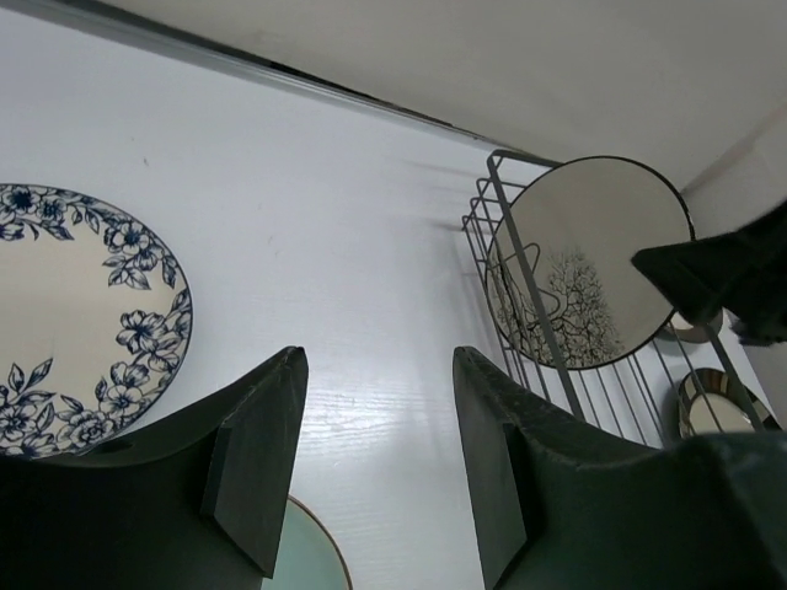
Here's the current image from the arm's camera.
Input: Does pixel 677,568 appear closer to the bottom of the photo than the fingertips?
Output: Yes.
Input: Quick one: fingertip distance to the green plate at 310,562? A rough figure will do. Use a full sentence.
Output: The distance from the fingertips to the green plate at 310,562 is 26 cm.
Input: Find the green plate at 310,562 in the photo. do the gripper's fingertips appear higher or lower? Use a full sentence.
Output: The gripper's fingertips are higher in the photo.
